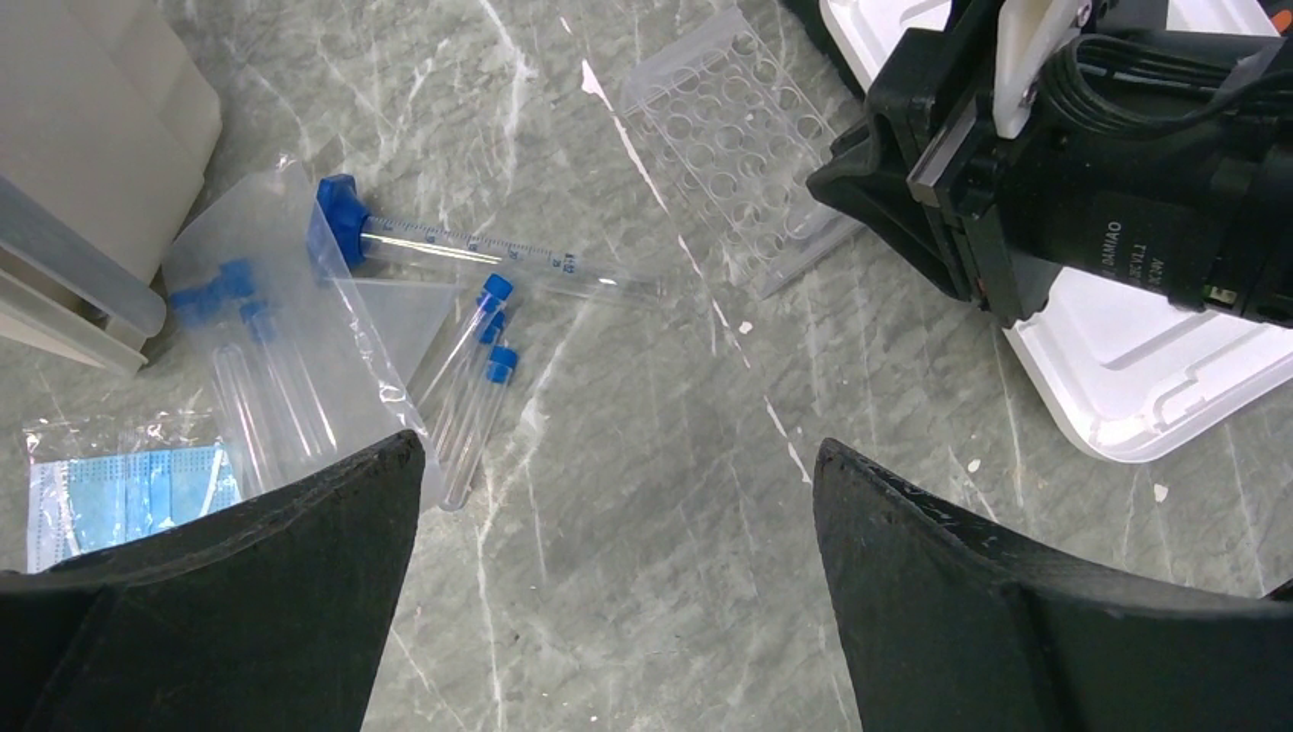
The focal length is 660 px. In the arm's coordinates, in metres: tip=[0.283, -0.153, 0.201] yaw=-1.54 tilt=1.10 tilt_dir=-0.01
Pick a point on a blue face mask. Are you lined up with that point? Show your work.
Blue face mask: pixel (110, 499)
Spot straight below the gripper: (599, 483)
Gap right in the picture ≈ -0.233 m
Gap up in the picture ≈ -0.012 m
Picture right, in the arm's axes = (cos(yaw), sin(yaw)) = (cos(-1.54), sin(-1.54)) = (0.031, -1.000)
Picture up, in the arm's axes = (-sin(yaw), cos(yaw)) = (1.000, 0.031)
Move = gap right × picture right + gap up × picture up = -0.233 × (0.031, -1.000) + (-0.012) × (1.000, 0.031) = (-0.019, 0.233) m
Goal = tip + move = (0.283, -0.153) + (-0.019, 0.233) = (0.264, 0.080) m
Length of the move = √((-0.019)² + 0.233²) = 0.234 m
Lined up (within 0.02 m)? 0.234 ≥ 0.02, so no
